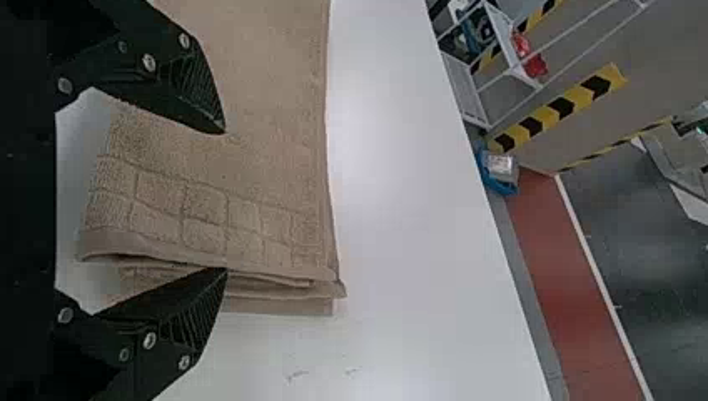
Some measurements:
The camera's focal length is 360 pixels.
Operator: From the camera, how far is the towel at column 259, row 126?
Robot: 13.2 in
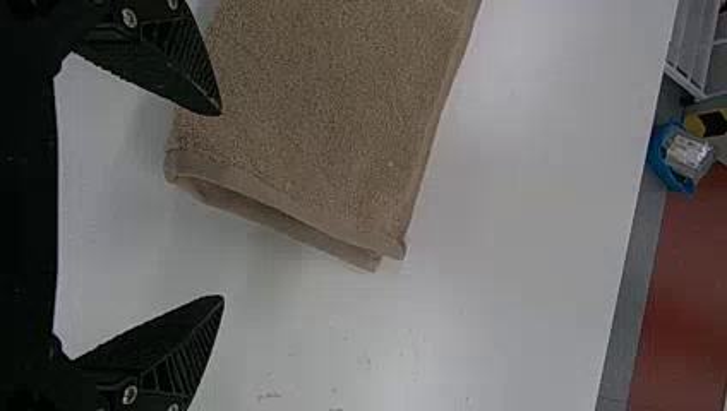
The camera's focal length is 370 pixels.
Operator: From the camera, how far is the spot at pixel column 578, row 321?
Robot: 14.0 in
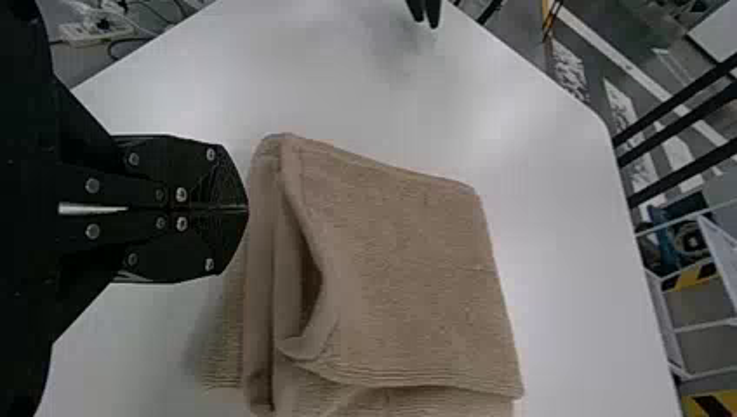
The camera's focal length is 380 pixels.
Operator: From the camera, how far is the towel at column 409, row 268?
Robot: 10.9 in
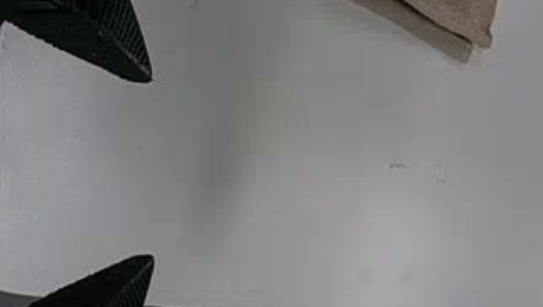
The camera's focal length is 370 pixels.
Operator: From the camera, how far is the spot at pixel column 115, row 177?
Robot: 9.7 in
